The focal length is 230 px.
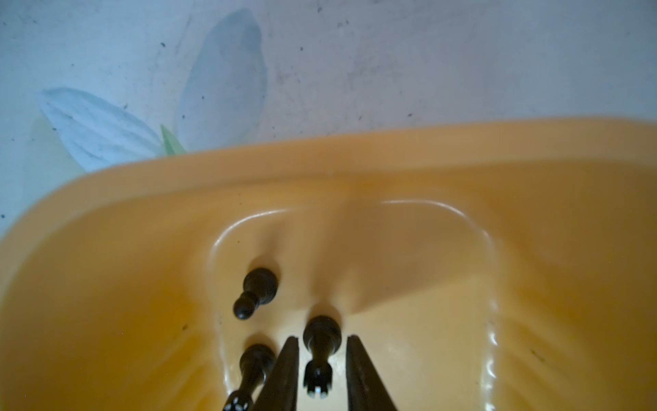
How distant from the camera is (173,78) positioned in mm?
99

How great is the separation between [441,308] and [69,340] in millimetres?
129

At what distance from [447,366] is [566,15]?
0.143 metres

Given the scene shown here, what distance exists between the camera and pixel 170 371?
93 mm

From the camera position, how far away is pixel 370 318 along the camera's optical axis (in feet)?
0.353

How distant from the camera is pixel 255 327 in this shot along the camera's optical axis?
11.2cm

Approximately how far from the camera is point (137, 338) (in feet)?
0.261

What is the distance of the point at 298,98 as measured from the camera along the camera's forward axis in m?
0.097

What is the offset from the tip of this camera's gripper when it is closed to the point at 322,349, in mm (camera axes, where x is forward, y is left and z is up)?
(6, -1, -3)

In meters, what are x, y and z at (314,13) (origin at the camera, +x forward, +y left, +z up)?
(0.091, 0.003, 0.076)

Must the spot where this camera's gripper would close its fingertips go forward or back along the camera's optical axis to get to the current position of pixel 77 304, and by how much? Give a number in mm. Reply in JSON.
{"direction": "back", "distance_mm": 36}

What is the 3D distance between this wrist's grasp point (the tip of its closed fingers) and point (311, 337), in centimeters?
1.0

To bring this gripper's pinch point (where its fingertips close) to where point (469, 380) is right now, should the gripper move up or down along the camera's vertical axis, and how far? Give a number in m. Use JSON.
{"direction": "down", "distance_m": 0.023}

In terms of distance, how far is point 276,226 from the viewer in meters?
0.101

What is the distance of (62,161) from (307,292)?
0.424 feet

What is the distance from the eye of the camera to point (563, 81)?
0.295 ft

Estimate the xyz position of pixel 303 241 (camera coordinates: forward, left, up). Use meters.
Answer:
(0.102, 0.008, -0.010)

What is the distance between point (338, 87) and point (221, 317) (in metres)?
0.112

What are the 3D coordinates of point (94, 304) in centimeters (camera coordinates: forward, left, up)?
(6.3, 6.3, -2.3)

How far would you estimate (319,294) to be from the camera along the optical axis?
0.351ft

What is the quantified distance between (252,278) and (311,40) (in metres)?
0.096
